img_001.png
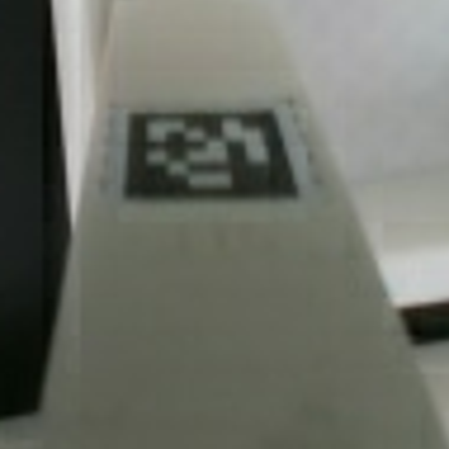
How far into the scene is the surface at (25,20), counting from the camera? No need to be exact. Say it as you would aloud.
Seventeen centimetres.
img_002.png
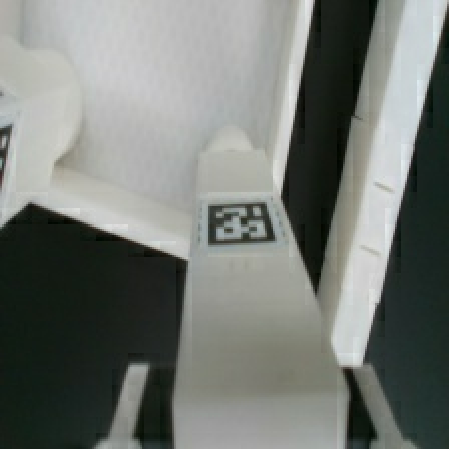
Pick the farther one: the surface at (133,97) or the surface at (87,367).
The surface at (87,367).
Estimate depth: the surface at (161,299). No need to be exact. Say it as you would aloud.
Twenty-one centimetres.
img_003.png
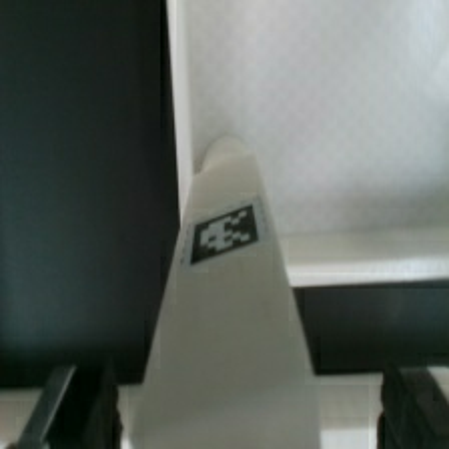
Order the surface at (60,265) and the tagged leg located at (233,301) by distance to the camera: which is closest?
The tagged leg located at (233,301).
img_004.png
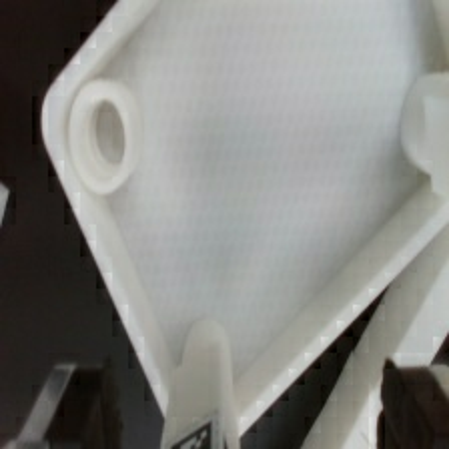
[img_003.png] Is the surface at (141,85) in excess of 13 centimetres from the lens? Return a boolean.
True
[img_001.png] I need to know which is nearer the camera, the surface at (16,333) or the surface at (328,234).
The surface at (328,234).
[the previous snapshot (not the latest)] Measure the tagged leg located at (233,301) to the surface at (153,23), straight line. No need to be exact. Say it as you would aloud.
Thirteen centimetres.
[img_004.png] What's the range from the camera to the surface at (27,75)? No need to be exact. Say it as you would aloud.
Nineteen centimetres.
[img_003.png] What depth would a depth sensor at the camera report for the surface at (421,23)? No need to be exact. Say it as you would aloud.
Seventeen centimetres.
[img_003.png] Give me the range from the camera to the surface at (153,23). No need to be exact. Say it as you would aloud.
Seventeen centimetres.
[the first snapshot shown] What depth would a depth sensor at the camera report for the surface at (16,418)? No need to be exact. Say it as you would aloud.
Nineteen centimetres.
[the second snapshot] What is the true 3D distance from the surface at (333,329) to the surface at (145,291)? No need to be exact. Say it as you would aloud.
Twelve centimetres.
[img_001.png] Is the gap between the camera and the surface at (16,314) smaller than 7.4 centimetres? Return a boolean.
False
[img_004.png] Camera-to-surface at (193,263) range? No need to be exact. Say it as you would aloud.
Twenty-one centimetres.
